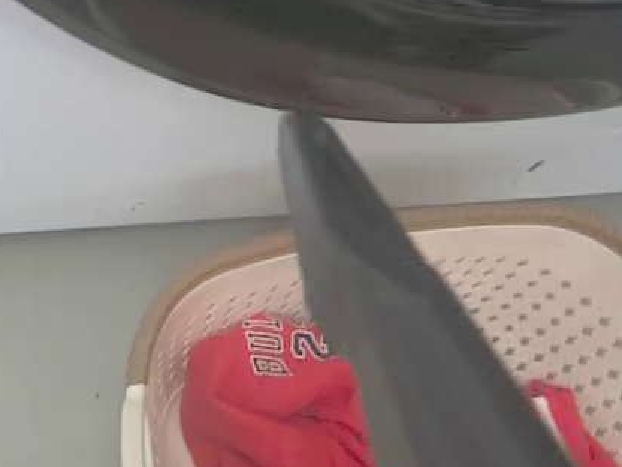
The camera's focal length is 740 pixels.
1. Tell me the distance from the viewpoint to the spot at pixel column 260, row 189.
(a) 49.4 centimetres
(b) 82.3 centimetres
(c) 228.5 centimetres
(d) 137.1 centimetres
a
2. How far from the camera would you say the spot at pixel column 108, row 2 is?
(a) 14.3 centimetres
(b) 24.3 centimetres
b
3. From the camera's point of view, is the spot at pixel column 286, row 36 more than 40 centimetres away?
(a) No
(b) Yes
a
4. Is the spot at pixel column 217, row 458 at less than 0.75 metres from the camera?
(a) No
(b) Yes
b
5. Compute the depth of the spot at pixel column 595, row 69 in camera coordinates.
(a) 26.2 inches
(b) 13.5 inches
b
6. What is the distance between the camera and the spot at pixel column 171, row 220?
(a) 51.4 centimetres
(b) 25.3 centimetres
a
